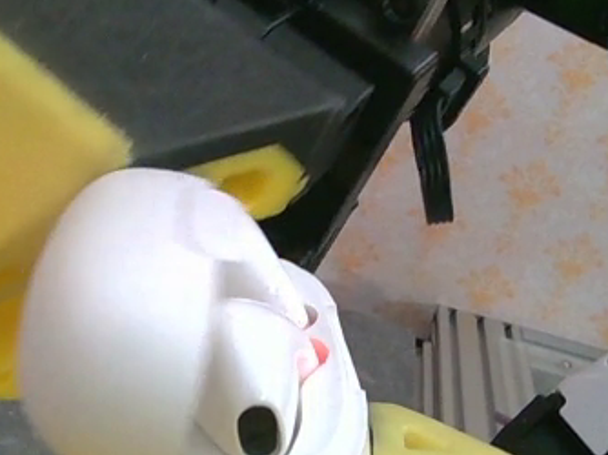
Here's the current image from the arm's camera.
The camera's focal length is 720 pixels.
Question: Range to the point at x=372, y=353?
Answer: roughly 68.0 centimeters

Question: Estimate how far from the lens the raised lid @ x=117, y=295 is.
Answer: roughly 6.2 centimeters

Question: What distance separates the white earbud @ x=255, y=419 from the camera?
Answer: roughly 6.3 centimeters

Question: ok so the point at x=577, y=404 and the point at x=10, y=70, which one is further away from the camera in this shot
Answer: the point at x=577, y=404

